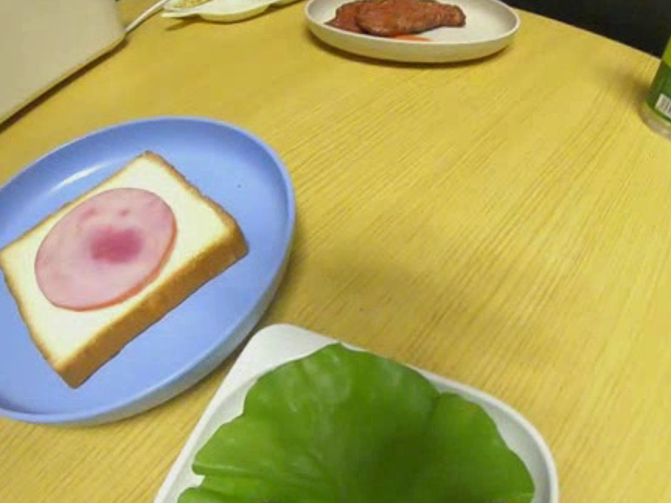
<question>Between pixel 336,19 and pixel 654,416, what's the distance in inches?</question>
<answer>around 17.9 in</answer>
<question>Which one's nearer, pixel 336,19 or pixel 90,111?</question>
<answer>pixel 90,111</answer>
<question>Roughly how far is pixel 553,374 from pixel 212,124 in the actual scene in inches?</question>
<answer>around 9.2 in</answer>
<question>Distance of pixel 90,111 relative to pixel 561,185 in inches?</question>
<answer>around 14.5 in</answer>
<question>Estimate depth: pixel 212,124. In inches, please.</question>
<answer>around 11.0 in</answer>
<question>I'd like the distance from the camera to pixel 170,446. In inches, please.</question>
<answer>around 7.5 in</answer>
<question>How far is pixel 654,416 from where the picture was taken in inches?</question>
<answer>around 6.9 in</answer>
